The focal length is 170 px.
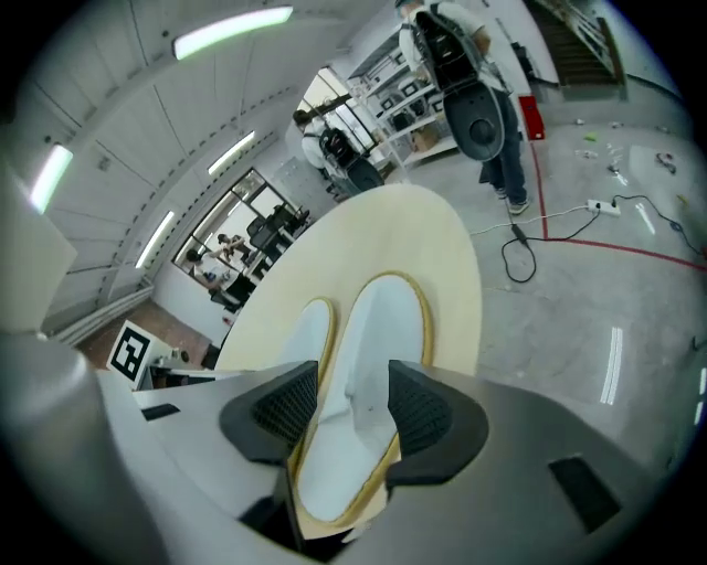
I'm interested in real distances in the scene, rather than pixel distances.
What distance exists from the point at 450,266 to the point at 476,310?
0.07 metres

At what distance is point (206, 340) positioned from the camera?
3.69m

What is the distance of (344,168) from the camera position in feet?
5.12

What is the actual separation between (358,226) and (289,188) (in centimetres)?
496.0

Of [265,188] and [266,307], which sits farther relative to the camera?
[265,188]

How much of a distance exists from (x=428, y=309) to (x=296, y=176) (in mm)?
5486

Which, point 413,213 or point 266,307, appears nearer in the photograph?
point 413,213

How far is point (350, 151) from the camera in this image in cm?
152.7

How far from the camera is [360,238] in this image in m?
0.38

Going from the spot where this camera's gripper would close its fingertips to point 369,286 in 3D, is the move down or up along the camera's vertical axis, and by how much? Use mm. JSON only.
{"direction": "up", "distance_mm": 42}

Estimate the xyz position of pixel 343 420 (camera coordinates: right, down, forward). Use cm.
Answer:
(-0.7, 15.3, 14.8)

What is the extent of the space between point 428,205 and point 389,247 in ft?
0.38

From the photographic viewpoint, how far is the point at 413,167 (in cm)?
265.9

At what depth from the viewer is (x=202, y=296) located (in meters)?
3.80

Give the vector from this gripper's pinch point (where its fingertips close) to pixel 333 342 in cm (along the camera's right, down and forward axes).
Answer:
(-1.7, 4.3, 13.6)

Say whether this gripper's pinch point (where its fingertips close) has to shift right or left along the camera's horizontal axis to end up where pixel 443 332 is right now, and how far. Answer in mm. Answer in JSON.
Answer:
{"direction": "right", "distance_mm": 100}

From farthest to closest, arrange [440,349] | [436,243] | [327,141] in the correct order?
[327,141] → [436,243] → [440,349]

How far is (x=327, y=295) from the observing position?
0.33m

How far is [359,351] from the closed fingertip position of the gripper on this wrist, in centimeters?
9.9

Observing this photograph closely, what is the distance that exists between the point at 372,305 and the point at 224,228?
5.41 metres

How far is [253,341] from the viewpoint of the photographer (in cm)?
45.6

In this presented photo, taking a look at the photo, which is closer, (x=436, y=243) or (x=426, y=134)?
(x=436, y=243)

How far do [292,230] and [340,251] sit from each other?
13.627 feet

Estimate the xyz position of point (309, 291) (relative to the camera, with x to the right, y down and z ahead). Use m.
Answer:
(-0.094, 0.030, 0.393)

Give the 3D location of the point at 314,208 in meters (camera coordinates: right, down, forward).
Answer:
(-1.056, -2.170, 4.777)

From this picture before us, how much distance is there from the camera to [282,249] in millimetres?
2606

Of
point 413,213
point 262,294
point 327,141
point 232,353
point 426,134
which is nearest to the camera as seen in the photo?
point 413,213
